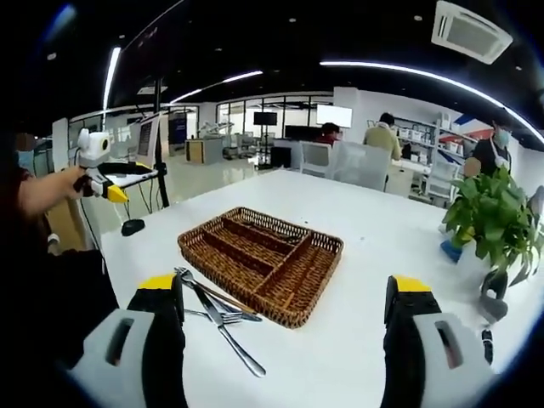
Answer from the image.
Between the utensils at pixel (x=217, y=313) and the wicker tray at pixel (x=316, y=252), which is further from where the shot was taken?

the wicker tray

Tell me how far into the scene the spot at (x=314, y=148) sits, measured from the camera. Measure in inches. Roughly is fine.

~85 in

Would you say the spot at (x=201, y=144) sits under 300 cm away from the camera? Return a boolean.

false

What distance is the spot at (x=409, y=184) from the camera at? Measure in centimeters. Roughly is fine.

~245 cm

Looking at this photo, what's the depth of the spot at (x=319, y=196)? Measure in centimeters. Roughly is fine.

~86 cm

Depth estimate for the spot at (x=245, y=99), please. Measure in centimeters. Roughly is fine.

~555 cm

